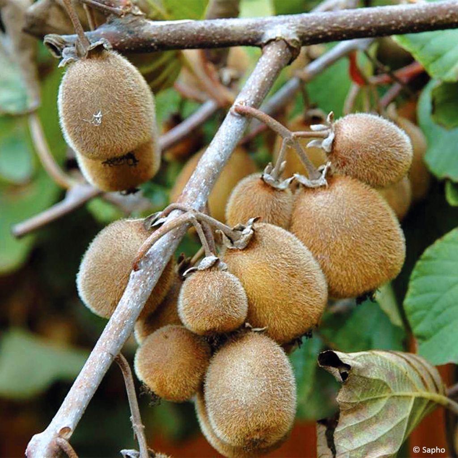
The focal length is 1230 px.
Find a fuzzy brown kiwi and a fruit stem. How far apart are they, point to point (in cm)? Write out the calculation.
Fuzzy brown kiwi: pixel (349, 235), depth ≈ 57.2 cm
Fruit stem: pixel (283, 134), depth ≈ 58.2 cm
Gap across the image ≈ 5.7 cm
Depth gap = 58.2 - 57.2 = 1.0 cm
Distance = √(gap across the image² + depth gap²) = √(5.7² + 1.0²) = 5.8 cm
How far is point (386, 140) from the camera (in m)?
0.591
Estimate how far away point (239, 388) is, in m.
0.533
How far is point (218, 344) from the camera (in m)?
0.557
